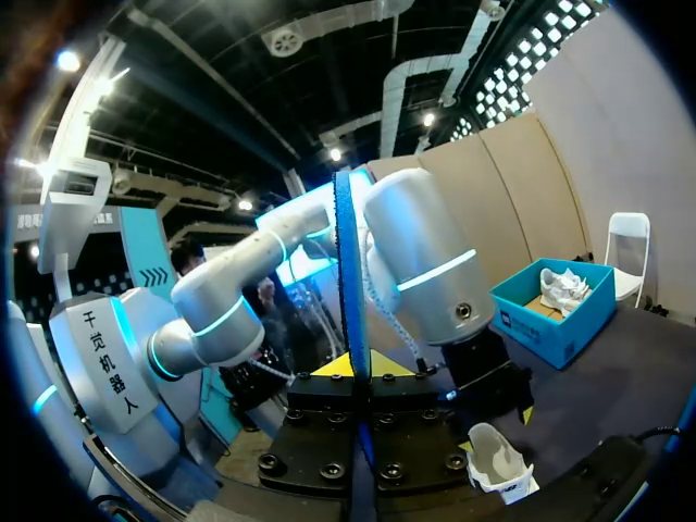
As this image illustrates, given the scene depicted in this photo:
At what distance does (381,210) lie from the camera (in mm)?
222

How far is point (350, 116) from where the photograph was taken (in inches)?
172.82

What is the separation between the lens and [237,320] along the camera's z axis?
0.345 meters

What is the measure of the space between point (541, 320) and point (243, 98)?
446.9cm

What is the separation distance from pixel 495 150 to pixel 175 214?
6.081 m

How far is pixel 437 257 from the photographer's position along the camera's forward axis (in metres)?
0.206

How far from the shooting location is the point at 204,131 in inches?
109.91

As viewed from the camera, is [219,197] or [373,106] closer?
[373,106]

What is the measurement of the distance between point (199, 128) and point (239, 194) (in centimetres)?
262.1

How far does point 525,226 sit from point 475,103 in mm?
4077

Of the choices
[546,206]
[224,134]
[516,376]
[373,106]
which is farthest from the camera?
[373,106]

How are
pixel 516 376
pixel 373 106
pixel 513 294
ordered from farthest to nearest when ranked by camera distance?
pixel 373 106, pixel 513 294, pixel 516 376

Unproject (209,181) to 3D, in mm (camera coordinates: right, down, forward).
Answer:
(-3492, -1959, 4053)

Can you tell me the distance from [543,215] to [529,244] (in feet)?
1.242

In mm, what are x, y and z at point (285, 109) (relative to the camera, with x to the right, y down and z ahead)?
(-1495, -3023, 3424)

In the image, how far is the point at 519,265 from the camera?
2173 mm

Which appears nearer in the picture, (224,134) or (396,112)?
(224,134)

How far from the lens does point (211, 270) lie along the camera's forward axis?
33.8 cm

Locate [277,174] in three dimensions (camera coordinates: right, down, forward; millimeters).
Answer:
(-2223, -2410, 5293)

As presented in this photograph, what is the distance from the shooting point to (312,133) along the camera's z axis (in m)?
4.473

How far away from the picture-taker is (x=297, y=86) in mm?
2992

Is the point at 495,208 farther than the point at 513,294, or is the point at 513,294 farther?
the point at 495,208

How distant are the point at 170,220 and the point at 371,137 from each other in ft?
17.650
